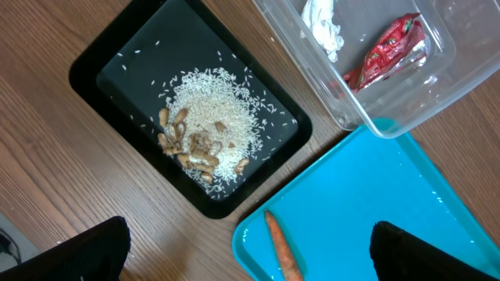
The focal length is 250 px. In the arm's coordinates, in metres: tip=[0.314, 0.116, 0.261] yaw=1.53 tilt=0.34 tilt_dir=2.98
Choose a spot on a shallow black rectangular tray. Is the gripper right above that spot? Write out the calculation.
Shallow black rectangular tray: at (115, 104)
Spot straight below the gripper: (242, 143)
Error right in the image ≈ -0.175 m
Error up in the image ≈ 0.052 m
Image right, in the arm's axes = (cos(yaw), sin(yaw)) = (cos(1.53), sin(1.53)) = (0.041, 0.999)
Image up, in the arm's axes = (-sin(yaw), cos(yaw)) = (-0.999, 0.041)
Move = error right · image right + error up · image up = -0.175 · (0.041, 0.999) + 0.052 · (-0.999, 0.041) = (-0.059, -0.173) m
Goal = tip + move = (0.314, 0.116) + (-0.059, -0.173) = (0.255, -0.057) m
Length of the move = √((-0.059)² + (-0.173)²) = 0.183 m
Lined up (within 0.02 m)? 0.183 ≥ 0.02, so no
